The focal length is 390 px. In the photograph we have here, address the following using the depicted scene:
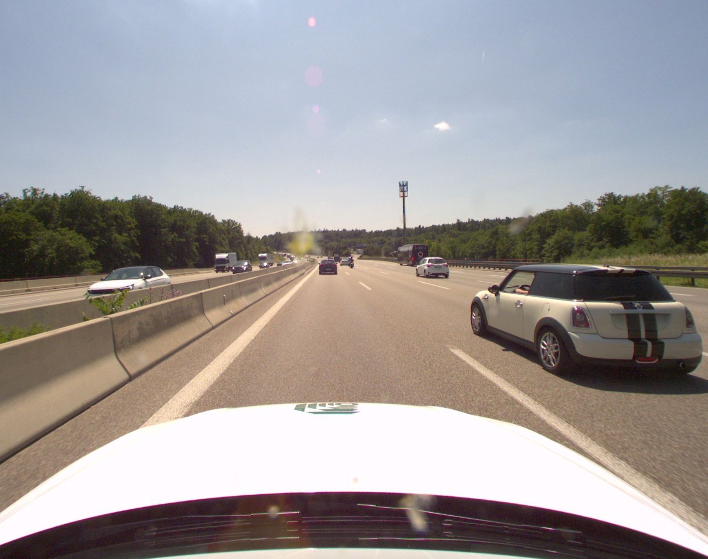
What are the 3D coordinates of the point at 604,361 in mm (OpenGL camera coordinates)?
(2609, -845, -4434)

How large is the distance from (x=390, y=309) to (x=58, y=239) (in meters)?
80.5

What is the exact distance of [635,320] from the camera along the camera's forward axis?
409 centimetres

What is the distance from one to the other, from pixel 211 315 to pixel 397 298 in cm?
746

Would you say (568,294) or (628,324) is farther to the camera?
(568,294)

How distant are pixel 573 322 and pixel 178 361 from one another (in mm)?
5305

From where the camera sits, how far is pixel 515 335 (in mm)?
6356

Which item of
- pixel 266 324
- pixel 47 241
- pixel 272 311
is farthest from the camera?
pixel 47 241

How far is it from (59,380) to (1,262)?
9205cm

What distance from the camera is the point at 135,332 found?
524 cm

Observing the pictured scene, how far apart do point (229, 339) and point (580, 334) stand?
218 inches

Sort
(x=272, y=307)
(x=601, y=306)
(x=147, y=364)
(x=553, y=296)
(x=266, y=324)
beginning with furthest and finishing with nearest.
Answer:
1. (x=272, y=307)
2. (x=266, y=324)
3. (x=553, y=296)
4. (x=147, y=364)
5. (x=601, y=306)

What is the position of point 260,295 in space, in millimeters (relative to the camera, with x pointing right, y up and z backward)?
(-3501, -561, -14196)

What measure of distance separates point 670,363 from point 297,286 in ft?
57.8

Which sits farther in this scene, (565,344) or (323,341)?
(323,341)

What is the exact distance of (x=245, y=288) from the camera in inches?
488

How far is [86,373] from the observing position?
4.13m

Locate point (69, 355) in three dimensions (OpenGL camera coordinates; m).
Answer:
(-2.94, -0.78, -3.86)

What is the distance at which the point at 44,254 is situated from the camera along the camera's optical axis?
216ft

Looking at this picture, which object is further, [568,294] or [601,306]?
[568,294]

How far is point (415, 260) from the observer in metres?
61.6

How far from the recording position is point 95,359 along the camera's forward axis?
432 cm

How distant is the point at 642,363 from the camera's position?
3959 mm
